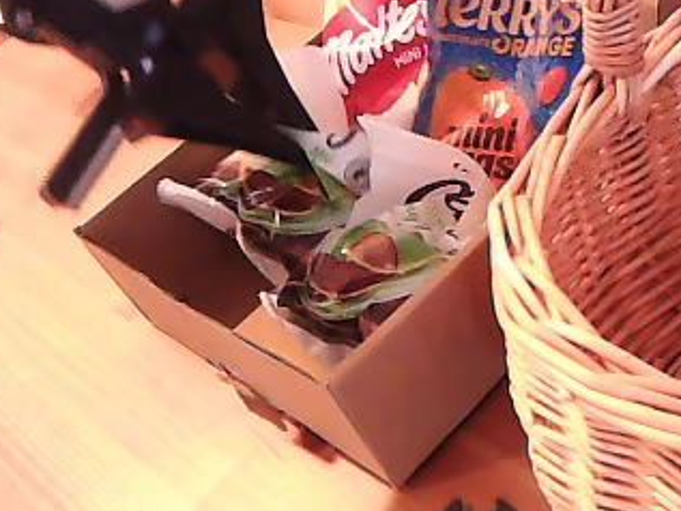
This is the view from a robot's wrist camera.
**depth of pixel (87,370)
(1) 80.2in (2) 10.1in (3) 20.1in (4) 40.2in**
(3)

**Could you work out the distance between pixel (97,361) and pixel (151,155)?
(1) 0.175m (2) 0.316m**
(1)

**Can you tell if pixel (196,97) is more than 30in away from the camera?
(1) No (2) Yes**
(1)

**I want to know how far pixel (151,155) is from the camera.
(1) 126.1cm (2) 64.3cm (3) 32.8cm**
(2)

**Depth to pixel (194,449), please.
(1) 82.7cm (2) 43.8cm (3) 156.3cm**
(2)

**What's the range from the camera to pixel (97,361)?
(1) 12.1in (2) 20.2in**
(2)

